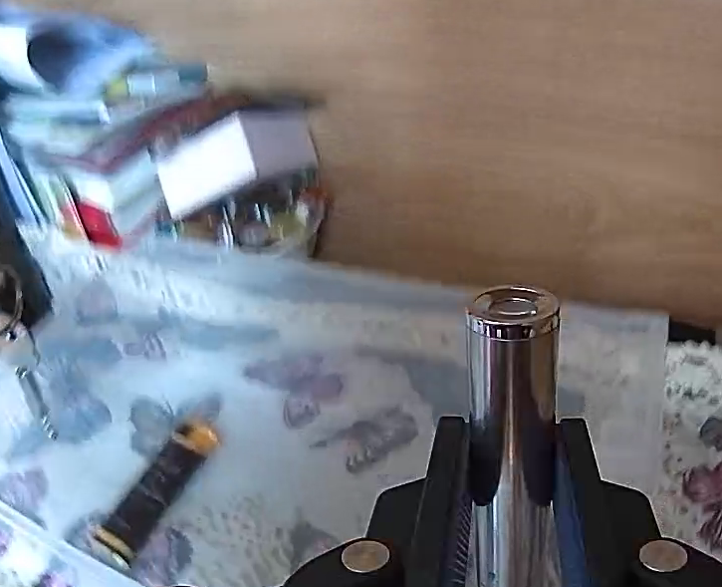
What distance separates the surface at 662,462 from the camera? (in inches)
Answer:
9.4 inches
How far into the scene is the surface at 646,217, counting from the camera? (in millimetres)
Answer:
315 millimetres
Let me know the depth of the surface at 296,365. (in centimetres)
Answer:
32.2 centimetres
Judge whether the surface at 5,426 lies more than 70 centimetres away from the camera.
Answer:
No
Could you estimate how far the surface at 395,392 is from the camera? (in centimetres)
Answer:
30.0 centimetres
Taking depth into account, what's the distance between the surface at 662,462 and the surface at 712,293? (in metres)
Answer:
0.135 metres
